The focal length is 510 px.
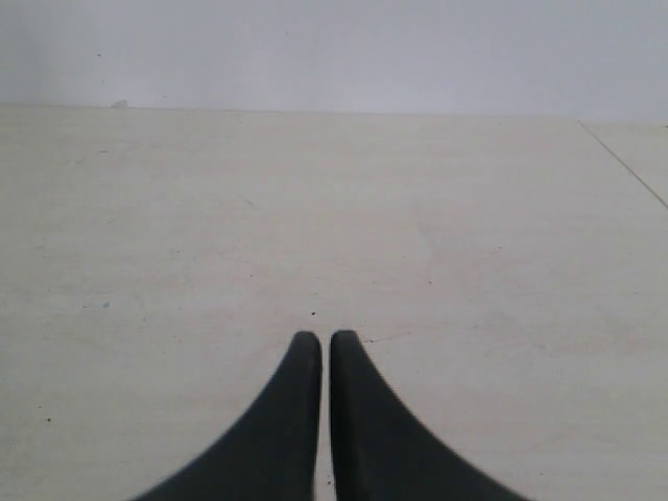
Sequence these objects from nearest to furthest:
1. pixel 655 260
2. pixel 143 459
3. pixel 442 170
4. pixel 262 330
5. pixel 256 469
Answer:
1. pixel 256 469
2. pixel 143 459
3. pixel 262 330
4. pixel 655 260
5. pixel 442 170

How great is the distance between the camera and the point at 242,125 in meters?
0.635

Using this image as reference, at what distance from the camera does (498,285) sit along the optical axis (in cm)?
40.7

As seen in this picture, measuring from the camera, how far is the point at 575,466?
0.936ft

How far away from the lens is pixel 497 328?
368mm

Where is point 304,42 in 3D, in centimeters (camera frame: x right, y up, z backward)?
(-3.4, 22.3, -61.6)

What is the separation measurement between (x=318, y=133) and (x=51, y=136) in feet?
0.996

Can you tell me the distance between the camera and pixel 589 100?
0.676 meters

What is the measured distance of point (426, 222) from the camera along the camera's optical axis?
476mm

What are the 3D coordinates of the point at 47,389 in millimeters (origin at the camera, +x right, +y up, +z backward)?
(-171, -97, -312)

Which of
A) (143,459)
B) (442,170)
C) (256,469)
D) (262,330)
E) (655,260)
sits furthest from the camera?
(442,170)

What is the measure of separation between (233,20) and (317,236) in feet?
1.001

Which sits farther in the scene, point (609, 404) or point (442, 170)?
point (442, 170)

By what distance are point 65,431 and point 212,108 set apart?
0.461m

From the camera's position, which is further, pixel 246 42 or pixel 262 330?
pixel 246 42

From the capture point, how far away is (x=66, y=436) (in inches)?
11.32

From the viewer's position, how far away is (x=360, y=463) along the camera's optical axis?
0.067 metres

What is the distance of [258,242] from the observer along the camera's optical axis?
440 mm

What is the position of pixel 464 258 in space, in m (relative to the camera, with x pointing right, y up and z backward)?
(0.111, -0.025, -0.434)

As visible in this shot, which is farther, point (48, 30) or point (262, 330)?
point (48, 30)

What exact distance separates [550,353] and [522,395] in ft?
0.150

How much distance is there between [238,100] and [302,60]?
98 millimetres
